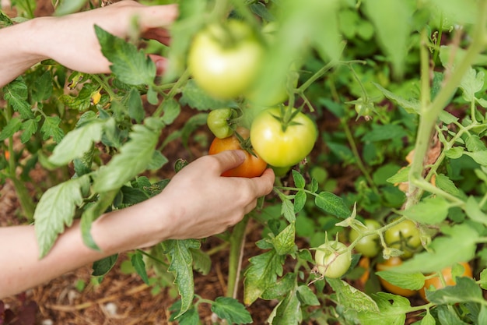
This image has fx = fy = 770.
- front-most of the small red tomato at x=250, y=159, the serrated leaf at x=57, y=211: the serrated leaf
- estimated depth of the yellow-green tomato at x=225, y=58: 55.0cm
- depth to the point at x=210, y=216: 75.4cm
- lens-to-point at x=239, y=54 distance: 55.1cm
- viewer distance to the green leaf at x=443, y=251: 64.5cm
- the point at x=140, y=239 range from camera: 72.7cm
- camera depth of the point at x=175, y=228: 73.2cm
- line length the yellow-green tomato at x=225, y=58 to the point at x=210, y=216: 24.1cm
